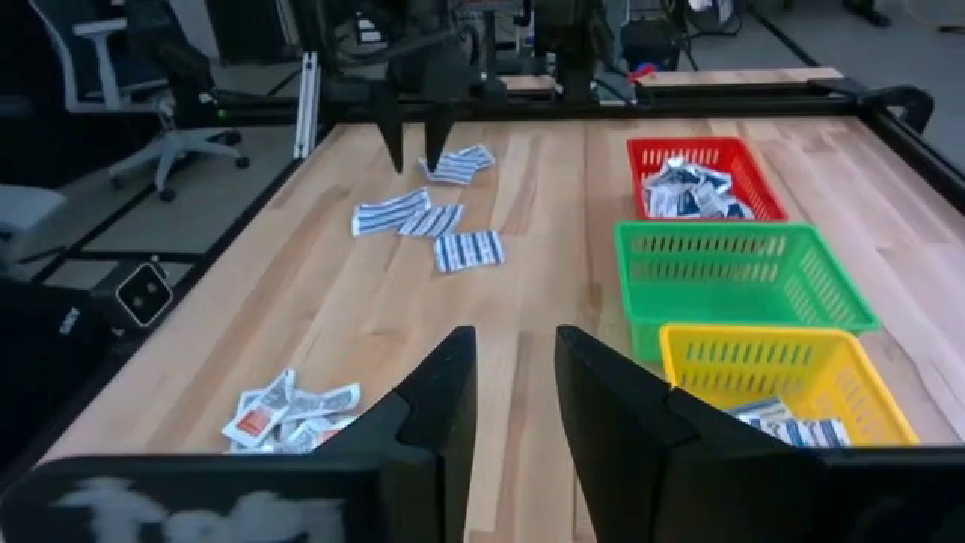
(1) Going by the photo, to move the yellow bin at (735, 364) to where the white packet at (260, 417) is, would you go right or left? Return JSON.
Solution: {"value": "left"}
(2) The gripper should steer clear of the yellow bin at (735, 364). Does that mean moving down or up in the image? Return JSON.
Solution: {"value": "up"}
